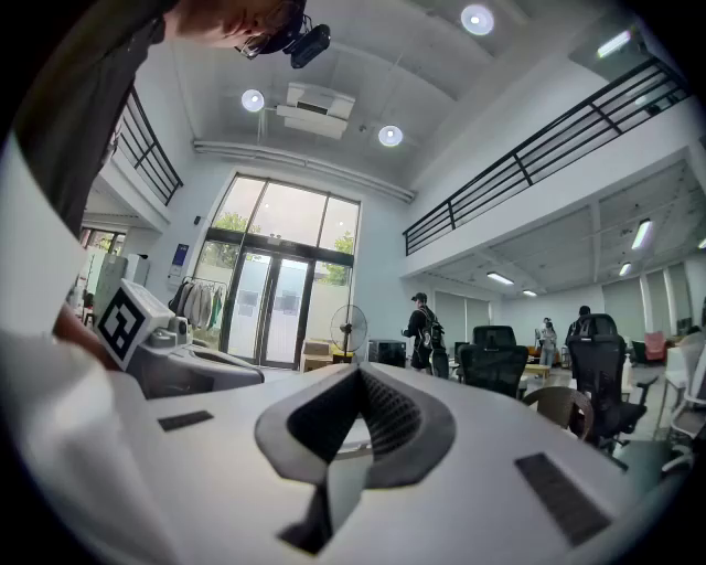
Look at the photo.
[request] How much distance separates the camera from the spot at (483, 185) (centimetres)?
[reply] 233.3 cm
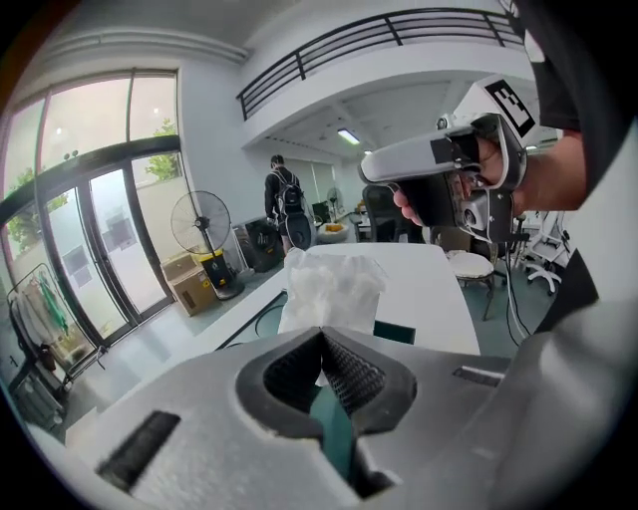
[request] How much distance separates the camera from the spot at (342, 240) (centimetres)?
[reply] 408.2 cm
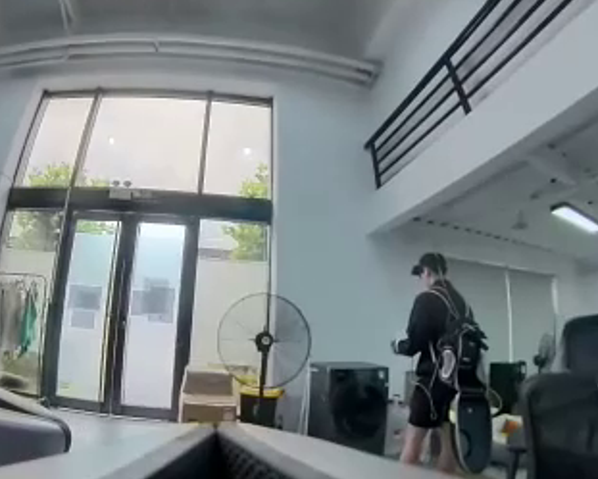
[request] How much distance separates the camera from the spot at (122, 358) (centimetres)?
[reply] 267.0 cm
